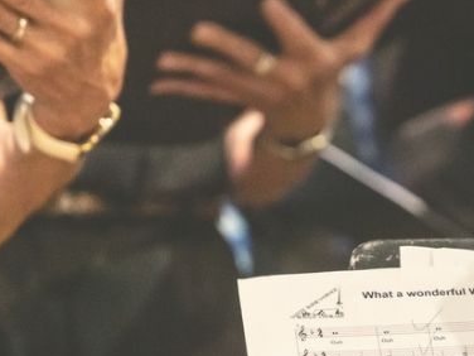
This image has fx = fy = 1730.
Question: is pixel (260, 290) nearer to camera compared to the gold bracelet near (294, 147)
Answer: Yes

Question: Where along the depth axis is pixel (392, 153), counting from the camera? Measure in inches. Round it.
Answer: 62 inches

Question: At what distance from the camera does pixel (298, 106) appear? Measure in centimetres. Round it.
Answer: 139 centimetres

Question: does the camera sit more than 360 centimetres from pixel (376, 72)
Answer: No

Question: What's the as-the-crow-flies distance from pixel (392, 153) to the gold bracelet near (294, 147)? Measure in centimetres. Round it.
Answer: 19 centimetres

